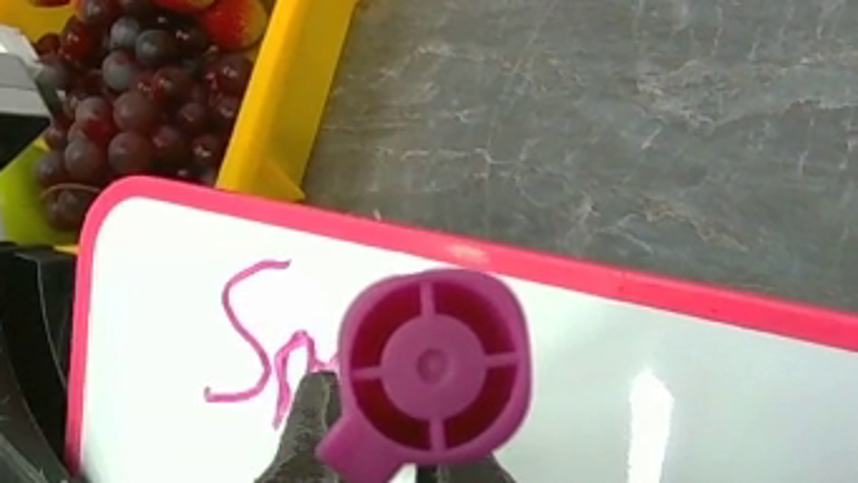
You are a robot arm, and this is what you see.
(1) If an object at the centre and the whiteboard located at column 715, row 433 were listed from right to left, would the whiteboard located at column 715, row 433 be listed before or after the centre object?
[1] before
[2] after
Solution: [1] before
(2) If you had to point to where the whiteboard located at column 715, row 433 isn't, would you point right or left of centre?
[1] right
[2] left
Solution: [2] left
